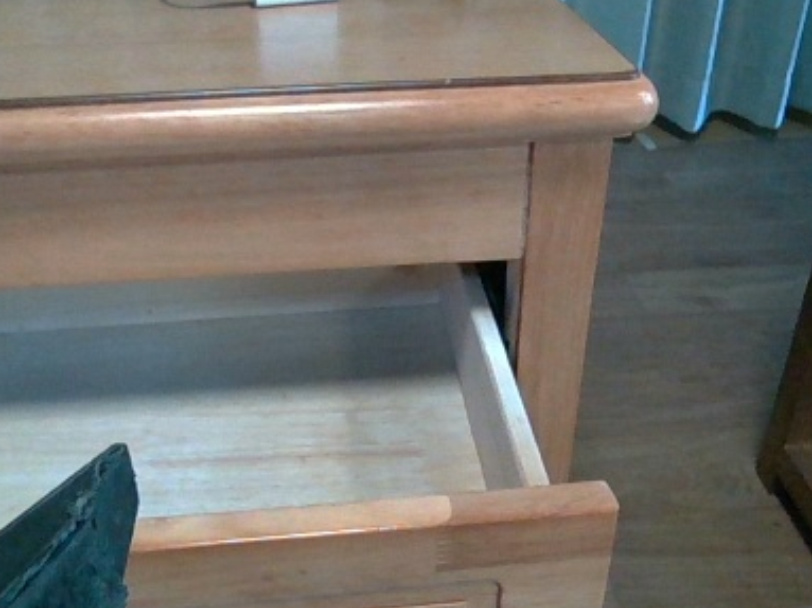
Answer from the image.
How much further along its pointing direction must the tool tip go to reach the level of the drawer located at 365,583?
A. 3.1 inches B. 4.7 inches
B
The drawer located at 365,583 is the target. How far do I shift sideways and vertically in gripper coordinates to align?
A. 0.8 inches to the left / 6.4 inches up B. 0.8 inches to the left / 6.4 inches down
B
